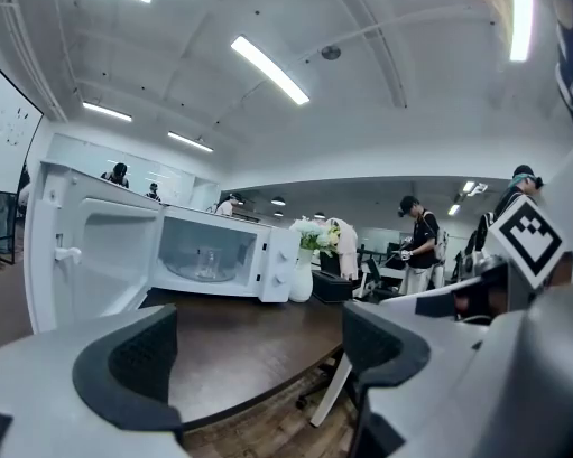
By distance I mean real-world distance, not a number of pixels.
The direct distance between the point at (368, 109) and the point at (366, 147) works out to 0.81 meters.
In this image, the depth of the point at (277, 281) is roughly 0.53 meters.
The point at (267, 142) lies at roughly 4.37 meters from the camera.
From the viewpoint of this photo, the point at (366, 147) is 2.72 meters away.
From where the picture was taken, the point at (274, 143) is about 4.21 meters away.
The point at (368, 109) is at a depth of 2.65 meters.
